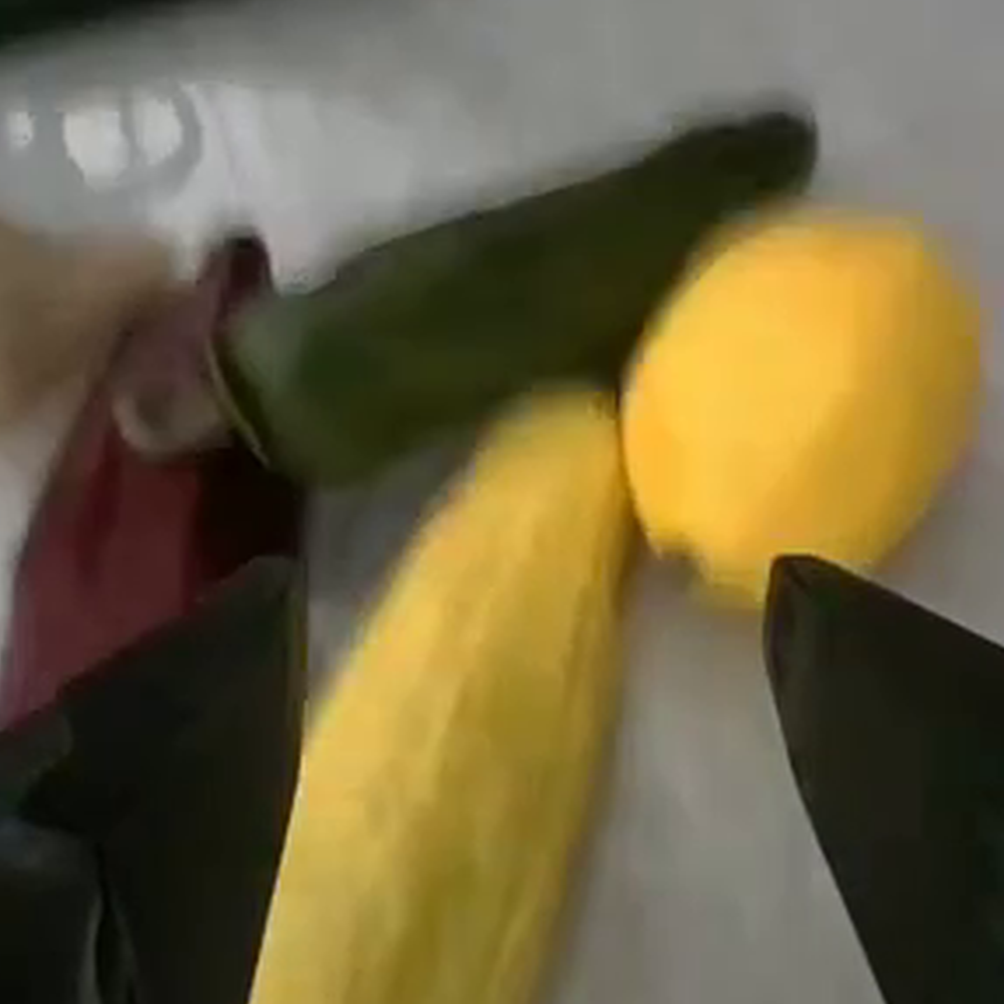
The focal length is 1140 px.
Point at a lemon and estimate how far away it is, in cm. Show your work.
Position in the image: (799, 390)
Edges: (694, 561), (913, 232)
Apparent span = √((913 − 694)² + (561 − 232)²) = 395 px
True span ≈ 5.7 cm
Distance = focal length × true span / apparent span = 1140 × 5.7 / 395 = 16.5 cm
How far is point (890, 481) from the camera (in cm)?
15.8
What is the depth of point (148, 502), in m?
0.18
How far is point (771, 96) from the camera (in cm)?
24.7
